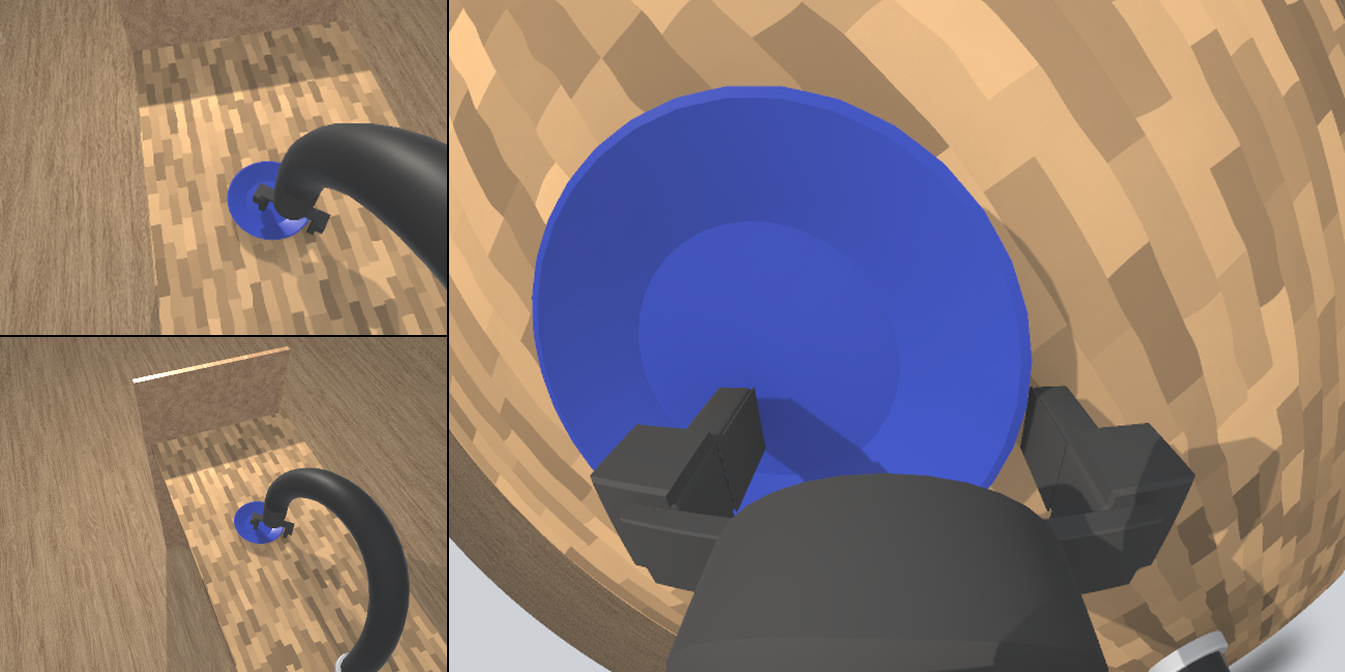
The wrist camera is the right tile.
1. How far away does point <888, 289> sit from the point where this was shot (inches)? Tell me briefly.
Somewhere near 4.4 inches.
2. What depth would a depth sensor at the camera report for point <531, 383> (inches)? Tell me briefly.
Roughly 5.2 inches.
3. What's the camera depth reading for the plate seen at <782, 292> (inches)? Tell me briefly.
It's roughly 4.5 inches from the lens.
4. From this vantage point, how far off is point <986, 200> (inches)? Tell me briefly.
The camera is 4.3 inches from point <986, 200>.
